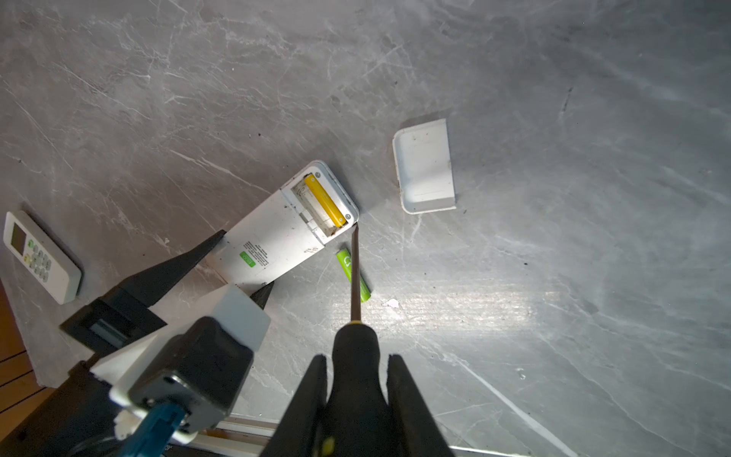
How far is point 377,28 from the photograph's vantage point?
7.01 inches

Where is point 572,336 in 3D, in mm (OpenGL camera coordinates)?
(147, -73, -174)

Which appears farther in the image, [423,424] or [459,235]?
[459,235]

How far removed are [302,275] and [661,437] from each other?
0.271 meters

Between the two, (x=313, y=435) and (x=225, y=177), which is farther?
(x=225, y=177)

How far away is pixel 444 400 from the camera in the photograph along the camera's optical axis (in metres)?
0.211

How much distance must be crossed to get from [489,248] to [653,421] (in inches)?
5.74

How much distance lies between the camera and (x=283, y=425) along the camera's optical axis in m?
0.063

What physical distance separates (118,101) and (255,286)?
233 millimetres

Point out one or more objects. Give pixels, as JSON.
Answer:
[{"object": "black-handled screwdriver", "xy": [354, 269]}]

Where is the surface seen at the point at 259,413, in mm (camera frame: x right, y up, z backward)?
(-106, -197, -282)

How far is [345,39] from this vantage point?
0.186 m

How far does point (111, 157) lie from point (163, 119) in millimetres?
94

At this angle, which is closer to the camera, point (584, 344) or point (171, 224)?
point (584, 344)

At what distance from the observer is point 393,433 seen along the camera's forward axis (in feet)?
0.217

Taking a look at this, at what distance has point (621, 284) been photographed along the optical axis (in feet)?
0.527

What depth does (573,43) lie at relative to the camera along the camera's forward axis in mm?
148

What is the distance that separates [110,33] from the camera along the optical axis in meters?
0.254
